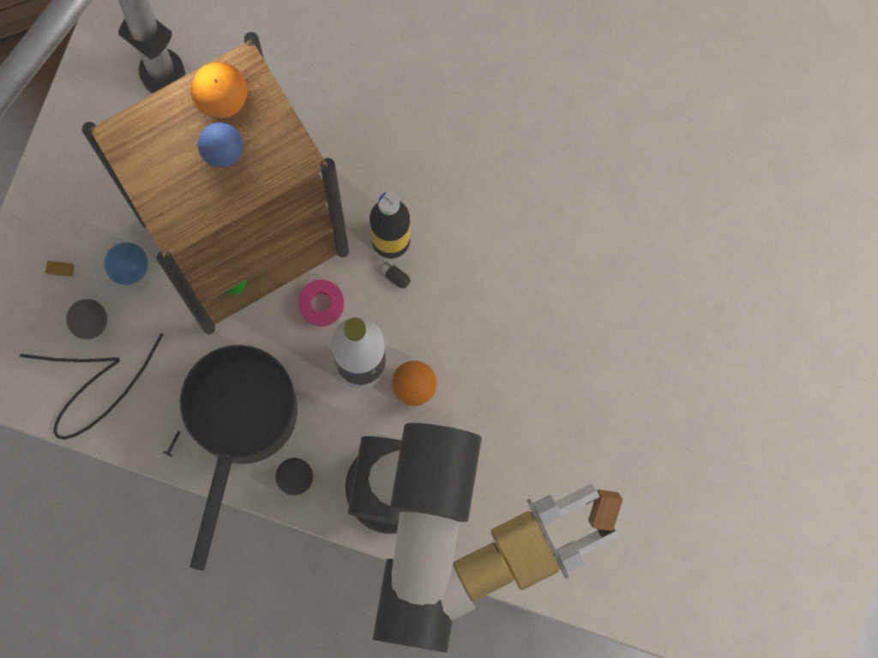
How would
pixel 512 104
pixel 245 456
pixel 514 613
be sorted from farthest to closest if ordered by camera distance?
pixel 514 613, pixel 512 104, pixel 245 456

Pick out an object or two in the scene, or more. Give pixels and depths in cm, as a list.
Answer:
- pot (235, 419): 260.8 cm

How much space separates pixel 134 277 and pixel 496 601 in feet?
4.079

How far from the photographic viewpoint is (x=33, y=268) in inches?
104.38

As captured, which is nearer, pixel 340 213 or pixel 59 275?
pixel 340 213

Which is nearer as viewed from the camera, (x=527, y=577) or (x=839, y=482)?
(x=527, y=577)

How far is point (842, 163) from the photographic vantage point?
2702mm

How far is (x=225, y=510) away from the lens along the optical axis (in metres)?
3.523

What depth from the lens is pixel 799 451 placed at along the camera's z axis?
2.616m

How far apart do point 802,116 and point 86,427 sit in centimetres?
121.9

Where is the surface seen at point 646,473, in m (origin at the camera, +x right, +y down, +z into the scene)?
(0.316, 0.220, 2.606)

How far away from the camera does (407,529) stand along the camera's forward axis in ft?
7.427

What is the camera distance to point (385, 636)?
2.313 meters

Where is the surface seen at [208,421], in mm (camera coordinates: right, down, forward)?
(-350, 142, 2607)

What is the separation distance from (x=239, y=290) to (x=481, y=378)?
1.291ft

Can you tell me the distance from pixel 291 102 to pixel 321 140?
0.079m

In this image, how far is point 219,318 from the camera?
2629 mm

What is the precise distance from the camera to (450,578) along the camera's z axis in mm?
2323
